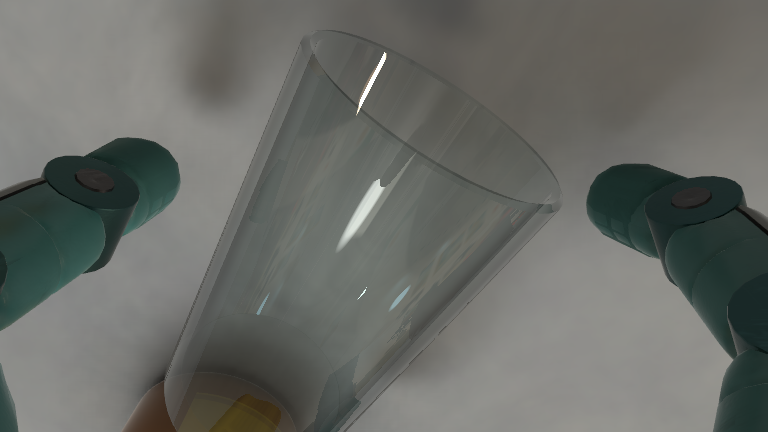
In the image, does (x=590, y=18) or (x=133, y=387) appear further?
(x=133, y=387)

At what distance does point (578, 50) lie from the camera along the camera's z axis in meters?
0.140

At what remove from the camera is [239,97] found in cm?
15.1

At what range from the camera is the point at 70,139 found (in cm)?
15.9

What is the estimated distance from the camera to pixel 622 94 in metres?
0.145

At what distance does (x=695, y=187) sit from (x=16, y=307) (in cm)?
12.0

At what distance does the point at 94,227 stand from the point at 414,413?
6.06 inches

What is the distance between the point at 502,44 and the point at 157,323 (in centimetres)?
15.6

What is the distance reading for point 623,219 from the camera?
110 millimetres

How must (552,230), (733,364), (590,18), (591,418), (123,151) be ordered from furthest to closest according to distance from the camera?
1. (591,418)
2. (552,230)
3. (590,18)
4. (123,151)
5. (733,364)

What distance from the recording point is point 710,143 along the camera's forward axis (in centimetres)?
15.0

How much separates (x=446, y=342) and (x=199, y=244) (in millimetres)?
96

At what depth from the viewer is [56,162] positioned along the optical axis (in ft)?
0.313

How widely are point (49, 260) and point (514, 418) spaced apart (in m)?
0.180

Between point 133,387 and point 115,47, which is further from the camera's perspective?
point 133,387

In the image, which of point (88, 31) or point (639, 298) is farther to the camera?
point (639, 298)

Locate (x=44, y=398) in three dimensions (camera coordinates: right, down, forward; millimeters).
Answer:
(-142, 76, 213)

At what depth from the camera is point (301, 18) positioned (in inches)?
5.51

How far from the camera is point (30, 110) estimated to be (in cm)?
15.6

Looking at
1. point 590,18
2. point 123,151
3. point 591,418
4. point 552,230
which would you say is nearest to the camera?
point 123,151

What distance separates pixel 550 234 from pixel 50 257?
0.138 meters

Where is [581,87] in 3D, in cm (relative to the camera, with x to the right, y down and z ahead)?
(5.6, -3.7, 14.5)

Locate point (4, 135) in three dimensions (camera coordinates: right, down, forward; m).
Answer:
(-0.119, -0.025, 0.160)
